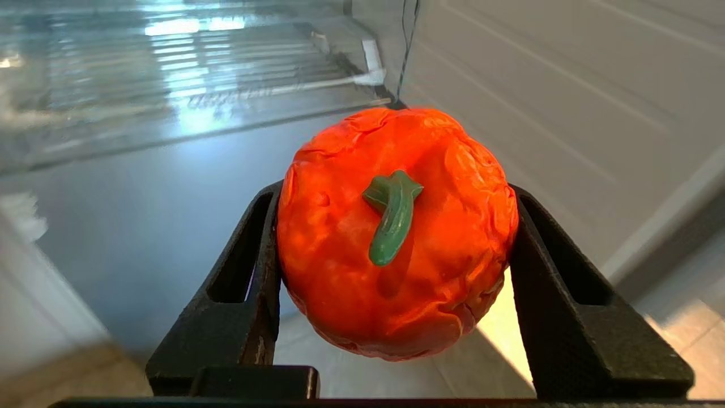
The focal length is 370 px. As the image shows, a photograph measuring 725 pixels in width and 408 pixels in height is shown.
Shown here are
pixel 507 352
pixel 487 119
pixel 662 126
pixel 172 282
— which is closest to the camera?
pixel 662 126

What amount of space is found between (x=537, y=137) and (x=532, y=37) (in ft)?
0.29

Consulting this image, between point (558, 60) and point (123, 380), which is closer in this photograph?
point (558, 60)

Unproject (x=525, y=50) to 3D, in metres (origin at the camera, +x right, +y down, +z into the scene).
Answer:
(0.146, -0.138, 0.336)

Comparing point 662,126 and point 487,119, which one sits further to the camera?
point 487,119

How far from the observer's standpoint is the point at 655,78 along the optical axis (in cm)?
26.0

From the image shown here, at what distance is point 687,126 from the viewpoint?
0.25 metres

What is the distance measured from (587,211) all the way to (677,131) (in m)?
0.09

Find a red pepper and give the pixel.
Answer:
(397,232)

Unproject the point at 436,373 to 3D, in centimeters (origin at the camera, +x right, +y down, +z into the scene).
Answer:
(21.5, 50.4, 110.0)

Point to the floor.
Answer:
(687, 340)

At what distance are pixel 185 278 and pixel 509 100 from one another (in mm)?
755

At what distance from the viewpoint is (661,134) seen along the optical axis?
26.5 cm

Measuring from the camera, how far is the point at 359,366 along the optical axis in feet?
3.55

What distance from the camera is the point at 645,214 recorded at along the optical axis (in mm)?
289

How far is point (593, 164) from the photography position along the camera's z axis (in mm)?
313

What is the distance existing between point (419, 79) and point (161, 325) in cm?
82.4

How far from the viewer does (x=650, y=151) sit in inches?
10.80

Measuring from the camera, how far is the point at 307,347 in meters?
1.08
